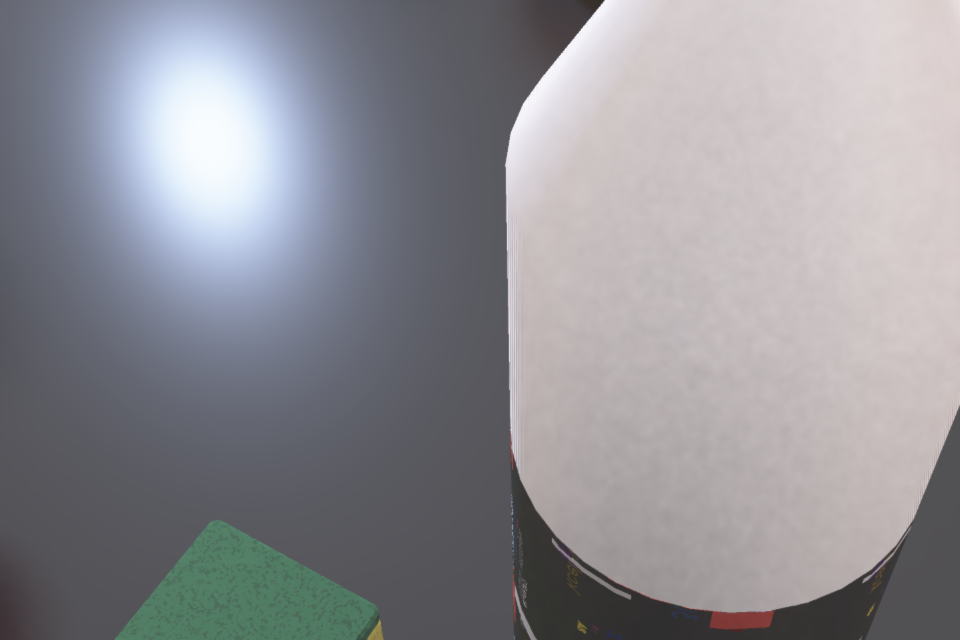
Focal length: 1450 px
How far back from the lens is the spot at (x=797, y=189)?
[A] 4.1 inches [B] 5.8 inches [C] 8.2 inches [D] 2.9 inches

C

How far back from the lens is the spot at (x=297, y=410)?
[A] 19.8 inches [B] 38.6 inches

A

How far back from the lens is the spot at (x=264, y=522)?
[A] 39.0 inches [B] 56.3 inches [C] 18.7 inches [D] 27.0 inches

C

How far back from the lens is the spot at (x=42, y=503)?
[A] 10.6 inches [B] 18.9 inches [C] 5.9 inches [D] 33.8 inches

B

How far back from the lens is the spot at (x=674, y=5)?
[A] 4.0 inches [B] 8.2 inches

B

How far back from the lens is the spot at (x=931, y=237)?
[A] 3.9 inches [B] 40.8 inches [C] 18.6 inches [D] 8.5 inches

D

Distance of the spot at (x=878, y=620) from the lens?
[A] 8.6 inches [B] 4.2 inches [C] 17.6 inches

C

